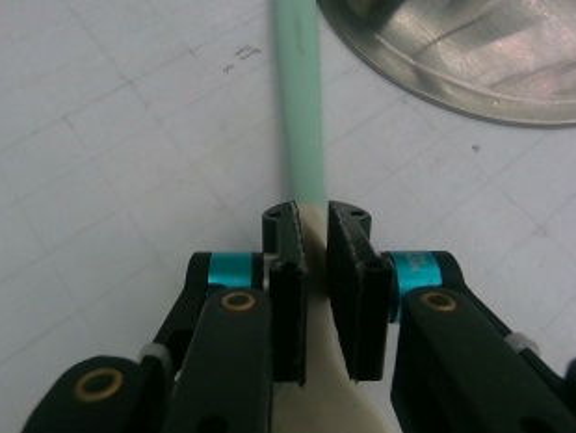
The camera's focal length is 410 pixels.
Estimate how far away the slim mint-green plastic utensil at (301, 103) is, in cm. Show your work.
Physical size ≈ 1.3 cm
Edge pixels: (280, 104), (319, 103)
Apparent size = √((319 - 280)² + (104 - 103)²) = 39 px
Depth = focal length · physical size / apparent size = 410 · 1.3 / 39 = 13.7 cm
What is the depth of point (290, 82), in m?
0.136
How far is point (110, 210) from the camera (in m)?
0.117
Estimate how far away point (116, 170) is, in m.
0.122
